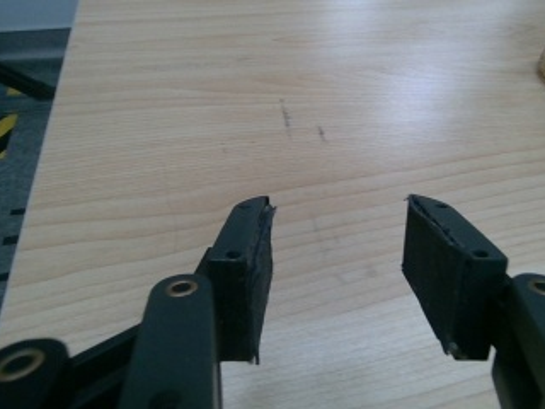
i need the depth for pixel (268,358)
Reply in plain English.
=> It's 15.5 cm away.
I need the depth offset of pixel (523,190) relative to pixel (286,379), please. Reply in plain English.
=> Roughly 6.2 cm farther from the camera.
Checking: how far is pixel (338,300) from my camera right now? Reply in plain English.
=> Looks like 17.0 cm.
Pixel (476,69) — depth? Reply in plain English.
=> Looks like 29.0 cm.
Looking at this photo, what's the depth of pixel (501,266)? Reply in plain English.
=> Somewhere near 6.9 cm.
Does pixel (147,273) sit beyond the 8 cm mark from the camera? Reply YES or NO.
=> YES
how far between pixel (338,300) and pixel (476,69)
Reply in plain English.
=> roughly 23.9 cm
